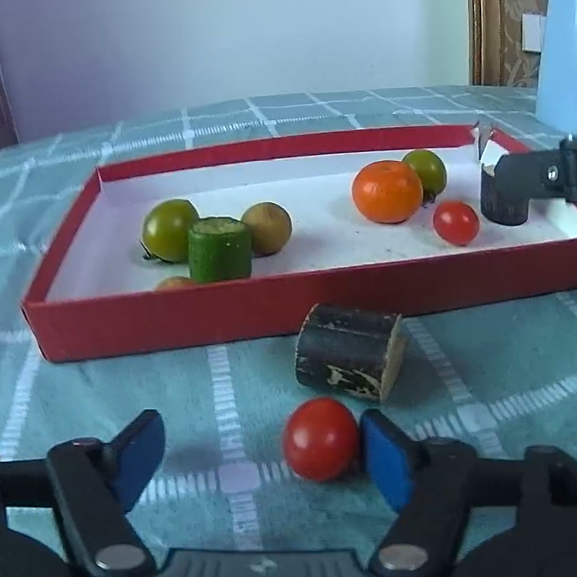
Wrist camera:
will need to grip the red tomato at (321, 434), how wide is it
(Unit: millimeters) The red tomato at (321, 434): about 24 mm.
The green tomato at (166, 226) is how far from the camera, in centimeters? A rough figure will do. The green tomato at (166, 226) sits about 26 cm away.
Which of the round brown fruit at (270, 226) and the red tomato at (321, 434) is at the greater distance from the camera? The farther one is the round brown fruit.
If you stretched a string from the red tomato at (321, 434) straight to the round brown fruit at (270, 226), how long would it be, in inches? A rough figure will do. That's roughly 6 in.
